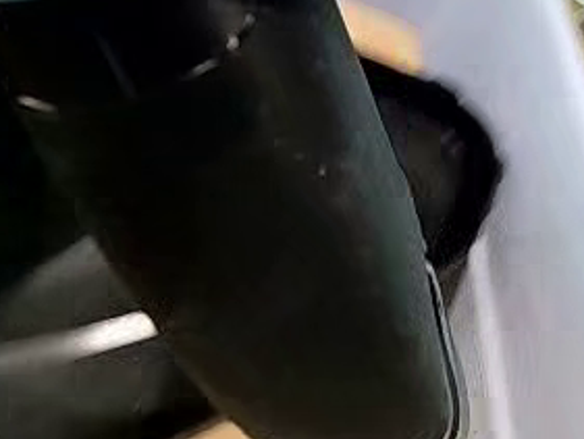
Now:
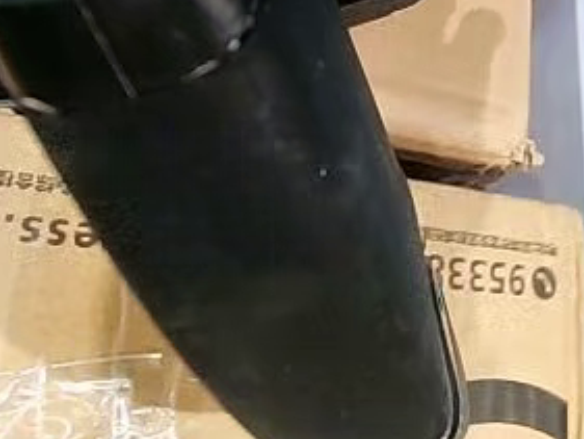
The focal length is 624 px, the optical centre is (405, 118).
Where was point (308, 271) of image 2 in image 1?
on the gripper
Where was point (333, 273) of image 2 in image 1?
on the gripper
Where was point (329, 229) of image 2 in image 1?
on the gripper
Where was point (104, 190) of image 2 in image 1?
on the gripper
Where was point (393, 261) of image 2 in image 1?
on the gripper
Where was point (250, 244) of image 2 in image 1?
on the gripper
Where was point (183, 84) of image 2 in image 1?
on the gripper
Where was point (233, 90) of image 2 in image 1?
on the gripper
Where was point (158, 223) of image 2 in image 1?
on the gripper
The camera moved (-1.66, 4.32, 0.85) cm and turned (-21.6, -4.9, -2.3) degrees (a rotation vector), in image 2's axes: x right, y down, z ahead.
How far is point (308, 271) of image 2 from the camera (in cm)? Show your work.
In image 1: it moves with the camera, so can't triangulate
Depth by eye ≈ 6.6 cm
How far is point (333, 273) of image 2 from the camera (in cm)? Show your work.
In image 1: it moves with the camera, so can't triangulate
Depth by eye ≈ 6.8 cm
